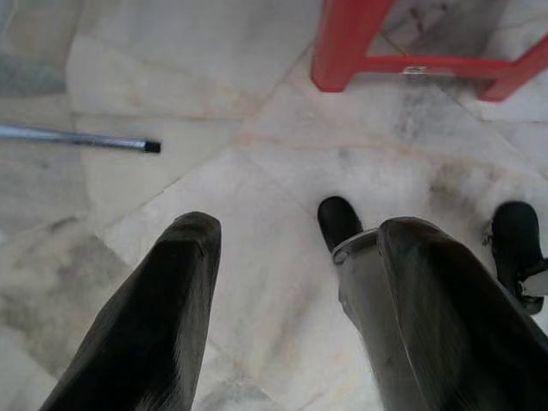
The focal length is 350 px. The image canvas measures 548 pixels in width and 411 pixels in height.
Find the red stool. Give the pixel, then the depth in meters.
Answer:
[351,42], 0.445 meters

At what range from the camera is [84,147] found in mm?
687

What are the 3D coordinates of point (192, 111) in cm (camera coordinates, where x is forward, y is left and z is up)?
(66.0, 15.3, 17.5)

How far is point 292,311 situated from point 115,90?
53.9cm

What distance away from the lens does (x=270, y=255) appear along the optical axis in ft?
2.17

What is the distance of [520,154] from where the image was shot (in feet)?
1.99

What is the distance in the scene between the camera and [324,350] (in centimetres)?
66.3

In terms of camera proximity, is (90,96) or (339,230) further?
(90,96)

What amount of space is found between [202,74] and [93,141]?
0.739ft

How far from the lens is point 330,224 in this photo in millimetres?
613

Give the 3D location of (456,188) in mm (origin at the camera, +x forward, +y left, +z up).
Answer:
(623, -326, 30)

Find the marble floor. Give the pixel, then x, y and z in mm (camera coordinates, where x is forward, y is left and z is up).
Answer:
(256,154), at (653, 31, 93)

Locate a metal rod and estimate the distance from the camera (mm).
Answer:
(85, 139), 574 mm

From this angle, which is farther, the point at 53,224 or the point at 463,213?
the point at 53,224

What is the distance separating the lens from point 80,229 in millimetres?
702

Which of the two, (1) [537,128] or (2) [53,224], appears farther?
(2) [53,224]

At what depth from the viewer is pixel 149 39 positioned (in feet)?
2.17

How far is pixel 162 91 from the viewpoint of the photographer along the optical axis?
2.181 feet

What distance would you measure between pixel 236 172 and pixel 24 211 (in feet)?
1.45

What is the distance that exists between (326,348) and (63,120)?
67.3 centimetres
